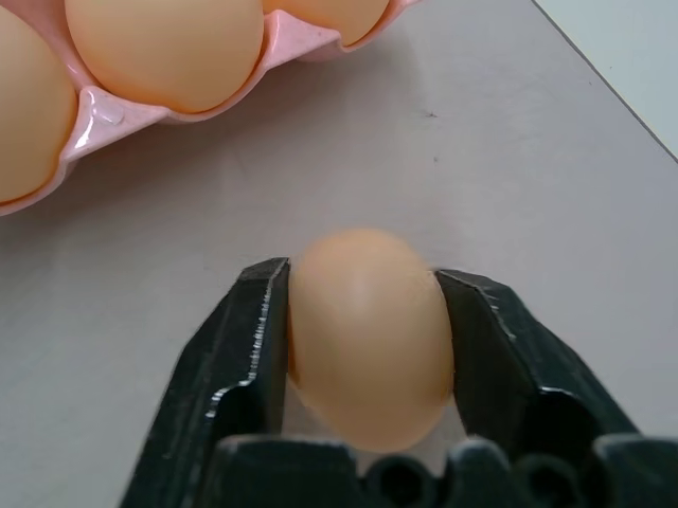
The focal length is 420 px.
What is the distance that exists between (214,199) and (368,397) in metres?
0.07

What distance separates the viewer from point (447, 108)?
0.471 feet

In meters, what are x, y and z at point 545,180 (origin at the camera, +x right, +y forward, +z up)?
(0.072, 0.142, 0.025)

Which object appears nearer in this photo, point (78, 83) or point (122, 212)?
point (78, 83)

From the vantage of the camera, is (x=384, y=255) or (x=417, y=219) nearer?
(x=384, y=255)

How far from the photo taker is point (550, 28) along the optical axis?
17.0cm

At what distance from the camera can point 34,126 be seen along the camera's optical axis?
7.7cm

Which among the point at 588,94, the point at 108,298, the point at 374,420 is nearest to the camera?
the point at 374,420

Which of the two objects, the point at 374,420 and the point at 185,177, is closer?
the point at 374,420

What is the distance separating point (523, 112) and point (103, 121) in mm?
136

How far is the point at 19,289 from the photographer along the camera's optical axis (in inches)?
3.89

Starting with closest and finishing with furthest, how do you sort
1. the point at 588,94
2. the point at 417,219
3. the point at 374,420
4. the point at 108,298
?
the point at 374,420 < the point at 108,298 < the point at 417,219 < the point at 588,94

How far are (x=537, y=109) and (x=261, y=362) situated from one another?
143 millimetres

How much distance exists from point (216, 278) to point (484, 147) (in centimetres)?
9.8

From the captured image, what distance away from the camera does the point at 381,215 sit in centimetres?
12.4

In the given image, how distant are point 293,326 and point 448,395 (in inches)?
1.38

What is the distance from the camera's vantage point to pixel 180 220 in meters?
0.11

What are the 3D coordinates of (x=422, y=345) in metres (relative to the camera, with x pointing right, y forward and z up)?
(0.017, 0.080, -0.018)

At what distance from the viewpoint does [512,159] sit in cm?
14.2

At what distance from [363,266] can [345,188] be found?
0.04m

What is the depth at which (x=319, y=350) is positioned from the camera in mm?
82

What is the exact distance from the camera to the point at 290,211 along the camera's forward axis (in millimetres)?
118

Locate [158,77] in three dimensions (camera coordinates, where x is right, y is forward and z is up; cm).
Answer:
(-3.7, 8.7, 3.7)
